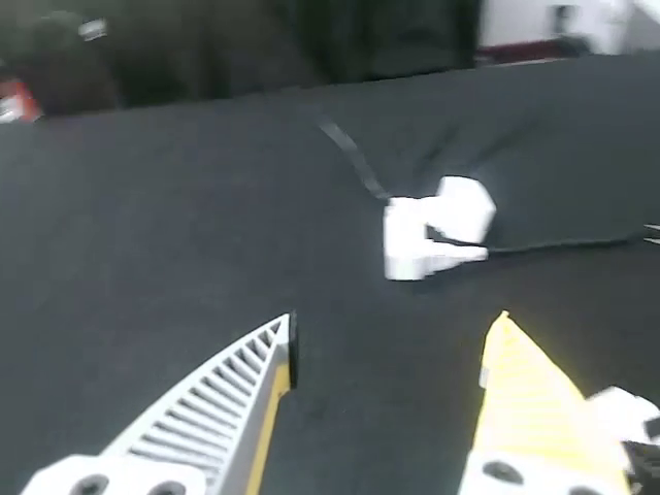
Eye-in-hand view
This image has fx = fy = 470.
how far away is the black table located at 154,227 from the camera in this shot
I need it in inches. 14 in.
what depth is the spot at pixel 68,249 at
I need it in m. 0.36 m.
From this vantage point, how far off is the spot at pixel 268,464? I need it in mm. 248 mm.
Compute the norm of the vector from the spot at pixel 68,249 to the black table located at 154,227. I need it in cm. 7 cm.
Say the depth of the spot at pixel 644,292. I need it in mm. 275 mm.
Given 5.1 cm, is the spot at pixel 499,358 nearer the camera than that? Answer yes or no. No.
